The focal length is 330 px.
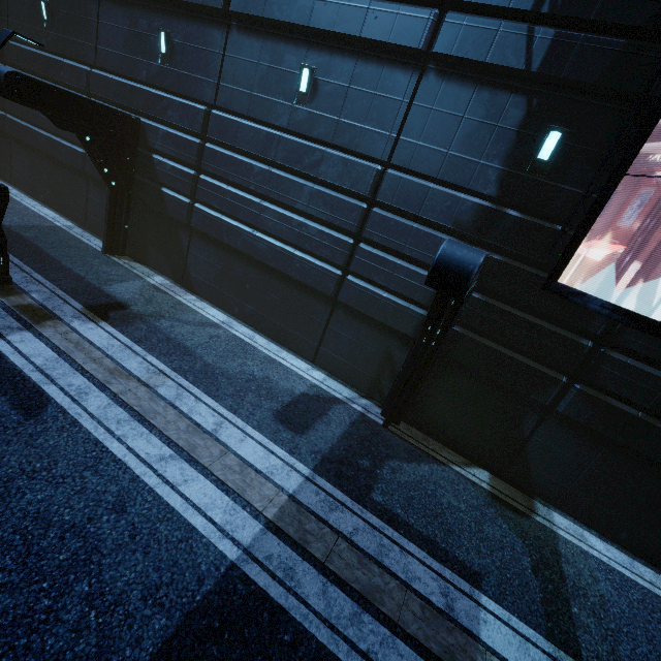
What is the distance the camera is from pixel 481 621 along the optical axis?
5094 mm

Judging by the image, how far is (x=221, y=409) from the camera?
7270 mm

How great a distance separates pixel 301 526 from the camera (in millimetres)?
5445

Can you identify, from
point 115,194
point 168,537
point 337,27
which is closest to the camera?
point 168,537

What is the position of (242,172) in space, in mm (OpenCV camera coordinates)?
(-2659, -4743, 9953)

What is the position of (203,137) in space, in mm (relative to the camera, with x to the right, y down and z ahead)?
(-4026, -6129, 10516)

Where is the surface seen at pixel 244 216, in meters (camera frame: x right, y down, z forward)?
(-2.67, -3.54, 10.24)

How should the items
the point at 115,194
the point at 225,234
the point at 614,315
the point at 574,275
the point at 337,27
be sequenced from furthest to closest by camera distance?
the point at 115,194 > the point at 225,234 > the point at 337,27 > the point at 574,275 > the point at 614,315

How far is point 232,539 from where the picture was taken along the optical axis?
4.91m

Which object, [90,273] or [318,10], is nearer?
[318,10]

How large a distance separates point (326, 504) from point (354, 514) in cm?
54

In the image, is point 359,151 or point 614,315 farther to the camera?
point 359,151

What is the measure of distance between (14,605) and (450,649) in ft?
17.6

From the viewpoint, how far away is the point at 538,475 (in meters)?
8.20

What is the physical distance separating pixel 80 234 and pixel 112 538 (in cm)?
1341

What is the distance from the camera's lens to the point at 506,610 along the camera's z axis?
538cm

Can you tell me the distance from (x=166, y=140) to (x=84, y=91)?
15.6 ft

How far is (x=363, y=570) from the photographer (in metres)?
5.14

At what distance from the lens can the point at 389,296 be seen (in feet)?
28.7

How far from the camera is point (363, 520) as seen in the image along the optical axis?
598 cm

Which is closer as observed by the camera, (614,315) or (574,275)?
(614,315)

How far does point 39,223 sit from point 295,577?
15.9m

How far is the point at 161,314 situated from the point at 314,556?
800 centimetres
